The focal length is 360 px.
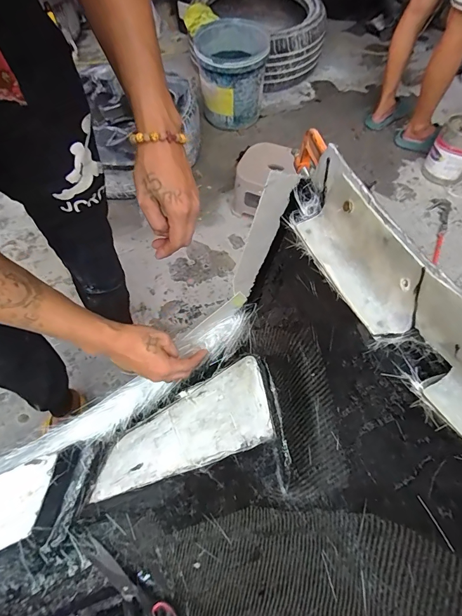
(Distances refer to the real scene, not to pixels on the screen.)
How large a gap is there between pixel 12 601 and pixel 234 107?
5.478ft

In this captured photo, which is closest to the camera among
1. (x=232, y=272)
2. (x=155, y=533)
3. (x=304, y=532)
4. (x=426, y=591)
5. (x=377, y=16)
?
(x=426, y=591)

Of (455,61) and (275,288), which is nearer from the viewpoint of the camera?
(275,288)

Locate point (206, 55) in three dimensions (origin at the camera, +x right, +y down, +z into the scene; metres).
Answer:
(-0.095, -0.979, 1.384)

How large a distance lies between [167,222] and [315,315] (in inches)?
8.39

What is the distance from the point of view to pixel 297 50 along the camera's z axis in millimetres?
1632

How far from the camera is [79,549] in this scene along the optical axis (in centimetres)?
61.8

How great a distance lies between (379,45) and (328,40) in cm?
28.3

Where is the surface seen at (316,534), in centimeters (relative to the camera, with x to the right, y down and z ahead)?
(10.1, 26.7, 42.0)

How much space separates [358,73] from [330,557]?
7.277 ft

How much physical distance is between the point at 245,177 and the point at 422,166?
2.651ft

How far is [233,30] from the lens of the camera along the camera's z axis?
4.968 feet

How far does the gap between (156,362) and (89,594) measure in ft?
1.386

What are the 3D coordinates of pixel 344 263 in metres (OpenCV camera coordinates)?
(0.104, -0.040, 0.327)

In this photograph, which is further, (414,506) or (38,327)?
(38,327)

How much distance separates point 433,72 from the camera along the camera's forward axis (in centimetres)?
129.9

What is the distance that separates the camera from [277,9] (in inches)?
72.07

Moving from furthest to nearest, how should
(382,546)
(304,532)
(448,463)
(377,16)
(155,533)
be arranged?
(377,16)
(155,533)
(304,532)
(382,546)
(448,463)

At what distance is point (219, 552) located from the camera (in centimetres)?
50.9

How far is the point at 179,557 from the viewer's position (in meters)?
0.550

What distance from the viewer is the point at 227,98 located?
4.904ft

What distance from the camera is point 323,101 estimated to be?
176.0 centimetres

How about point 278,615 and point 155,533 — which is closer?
point 278,615
